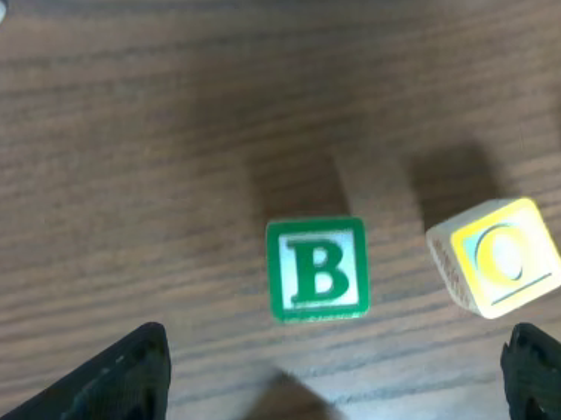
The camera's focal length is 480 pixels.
The green cube less wide than 4 centimeters?
A: Yes
B: No
A: Yes
